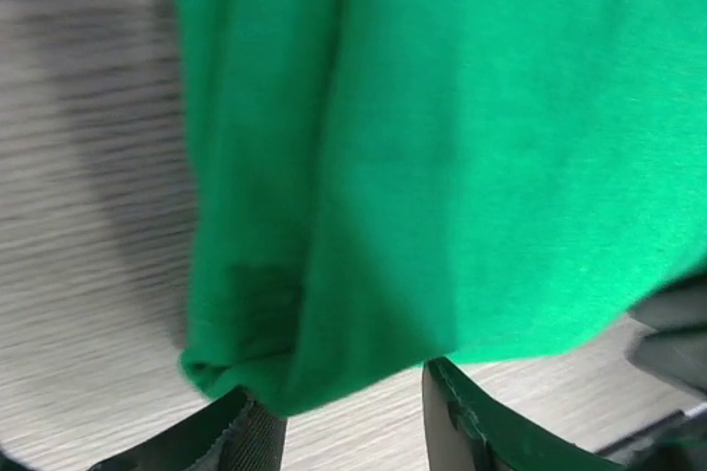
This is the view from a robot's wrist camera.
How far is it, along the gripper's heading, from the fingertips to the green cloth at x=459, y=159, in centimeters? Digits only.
0.9
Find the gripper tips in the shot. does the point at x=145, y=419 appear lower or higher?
lower
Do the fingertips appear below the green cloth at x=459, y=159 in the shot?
yes
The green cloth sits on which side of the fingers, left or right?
right
